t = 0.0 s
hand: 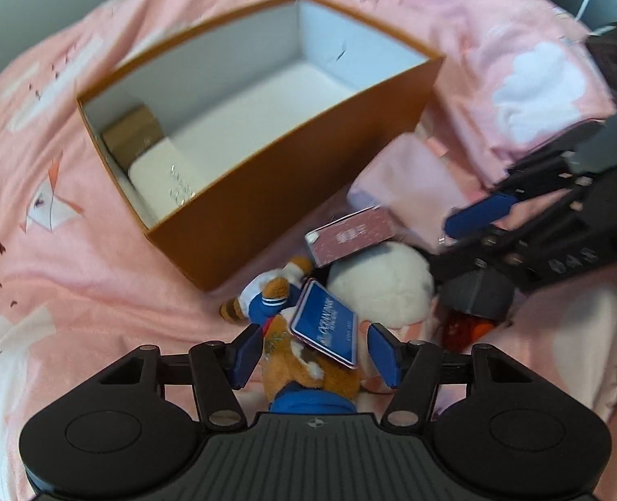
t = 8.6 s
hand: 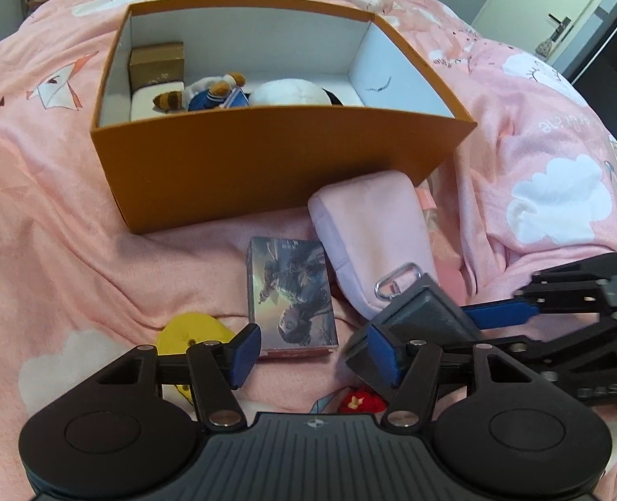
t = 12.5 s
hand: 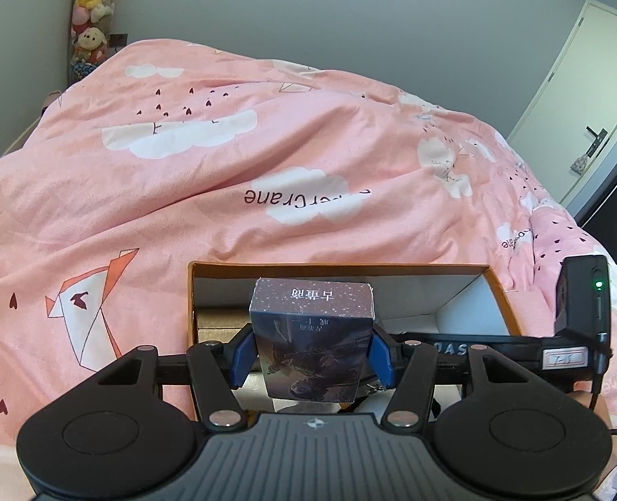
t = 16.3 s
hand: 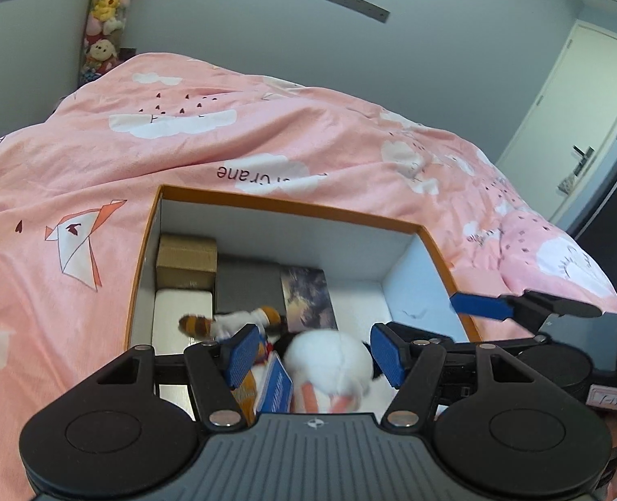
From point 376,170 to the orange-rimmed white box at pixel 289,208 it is 29 centimetres.
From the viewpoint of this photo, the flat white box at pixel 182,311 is 26 centimetres away.
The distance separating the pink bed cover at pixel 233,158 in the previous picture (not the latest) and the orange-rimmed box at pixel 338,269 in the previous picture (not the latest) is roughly 21 centimetres.
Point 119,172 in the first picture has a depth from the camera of 24 centimetres.
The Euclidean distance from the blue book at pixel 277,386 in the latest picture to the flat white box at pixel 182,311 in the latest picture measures 12 centimetres.
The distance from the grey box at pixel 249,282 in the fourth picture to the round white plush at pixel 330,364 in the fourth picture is 12 centimetres.
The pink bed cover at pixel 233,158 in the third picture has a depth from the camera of 35 centimetres.
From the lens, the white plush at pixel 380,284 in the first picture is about 19 centimetres away.
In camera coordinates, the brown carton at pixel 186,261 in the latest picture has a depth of 27 centimetres.
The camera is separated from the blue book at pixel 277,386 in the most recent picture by 20 centimetres.
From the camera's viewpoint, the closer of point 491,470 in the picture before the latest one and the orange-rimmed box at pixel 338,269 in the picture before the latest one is point 491,470 in the picture before the latest one.
